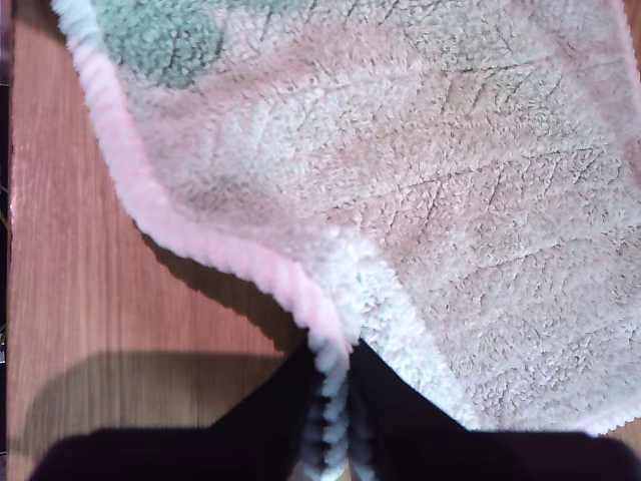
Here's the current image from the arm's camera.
* **farther of point [122, 296] and point [540, 233]:** Point [540, 233].
* **point [109, 209] depth value:** 137 mm.
* **depth of point [331, 223]:** 155 mm.
* **point [29, 378] depth from viewpoint:** 125 mm.
* **camera depth of point [47, 193]:** 131 mm.
* **3D distance between point [122, 296] and point [540, 233]:** 166 mm.
